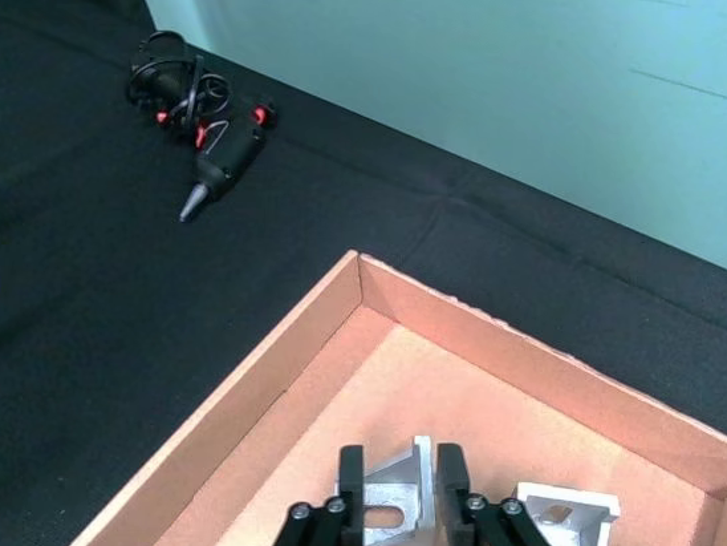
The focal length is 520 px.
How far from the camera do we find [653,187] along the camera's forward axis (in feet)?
1.918

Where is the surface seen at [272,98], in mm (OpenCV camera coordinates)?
(-72, -138, 418)

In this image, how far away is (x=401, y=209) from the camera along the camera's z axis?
338 mm

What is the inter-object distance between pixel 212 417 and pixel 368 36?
24.63 inches

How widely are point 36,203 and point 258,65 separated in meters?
0.632

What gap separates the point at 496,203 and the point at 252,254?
157 mm

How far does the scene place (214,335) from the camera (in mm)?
283

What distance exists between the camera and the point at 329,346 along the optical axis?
0.894 feet

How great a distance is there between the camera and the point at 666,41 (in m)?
0.486

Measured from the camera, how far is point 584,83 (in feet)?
1.832

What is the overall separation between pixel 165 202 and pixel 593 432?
0.951 feet

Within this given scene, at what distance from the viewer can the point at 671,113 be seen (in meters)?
0.522

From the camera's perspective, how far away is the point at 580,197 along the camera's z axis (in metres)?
0.654

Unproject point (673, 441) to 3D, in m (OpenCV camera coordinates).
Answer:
(0.129, 0.070, 0.214)

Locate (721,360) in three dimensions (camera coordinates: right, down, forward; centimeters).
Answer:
(18.1, 4.4, 26.2)

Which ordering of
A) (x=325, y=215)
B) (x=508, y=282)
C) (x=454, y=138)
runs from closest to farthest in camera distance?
(x=508, y=282), (x=325, y=215), (x=454, y=138)

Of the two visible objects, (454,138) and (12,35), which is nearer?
(12,35)

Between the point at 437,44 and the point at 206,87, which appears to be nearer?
the point at 206,87

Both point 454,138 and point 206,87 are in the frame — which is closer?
point 206,87

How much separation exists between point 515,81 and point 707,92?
19.7 cm

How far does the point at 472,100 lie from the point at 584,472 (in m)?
0.536

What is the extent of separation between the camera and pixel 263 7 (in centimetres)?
80.3

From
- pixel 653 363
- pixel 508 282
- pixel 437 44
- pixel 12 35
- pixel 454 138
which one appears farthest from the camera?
pixel 454 138
